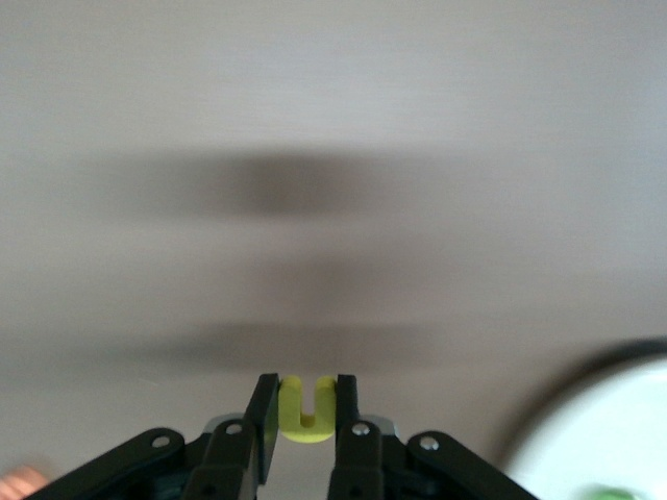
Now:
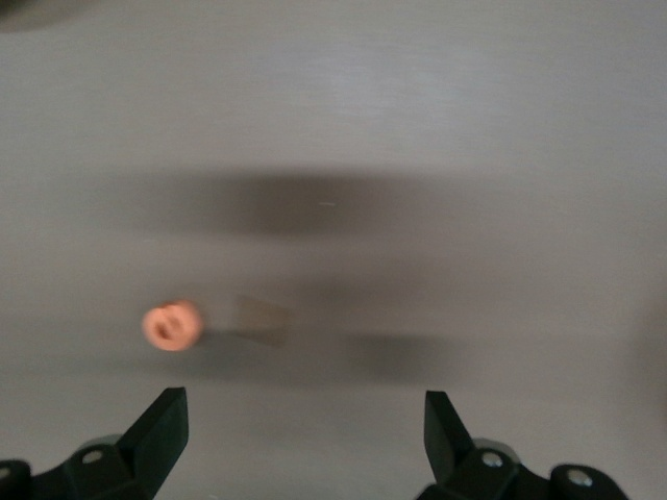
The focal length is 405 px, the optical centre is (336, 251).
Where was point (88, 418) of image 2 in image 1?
out of view
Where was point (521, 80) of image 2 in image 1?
[308, 276]
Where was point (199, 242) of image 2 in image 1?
[43, 423]
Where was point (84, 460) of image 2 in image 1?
on the gripper
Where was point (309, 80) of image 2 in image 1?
[121, 286]
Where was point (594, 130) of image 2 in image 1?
[378, 311]
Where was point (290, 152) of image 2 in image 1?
[114, 345]
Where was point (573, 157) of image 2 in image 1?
[364, 333]
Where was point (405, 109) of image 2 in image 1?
[211, 305]
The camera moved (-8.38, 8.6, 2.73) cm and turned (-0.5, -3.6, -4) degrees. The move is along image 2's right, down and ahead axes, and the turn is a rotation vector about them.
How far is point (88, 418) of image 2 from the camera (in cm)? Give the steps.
Same point in image 1: out of view, so can't triangulate
Estimated depth ≈ 23.2 cm
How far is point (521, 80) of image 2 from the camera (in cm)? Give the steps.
Same point in image 1: (308, 276)
Lens distortion: small
With the camera's turn undone = (308, 276) rotated by (0.5, 3.6, 4) degrees = (332, 271)
Disparity in y = 271 - 80 = 191 px
Pixels from centre = 271 - 251 = 20 px
Depth = (focal length * move down - pixels from centre * move ahead) / disparity = (405 * 8.6 - 20 * 2.73) / 191 = (3483 - 54.6) / 191 = 3428.4 / 191 = 17.9 cm
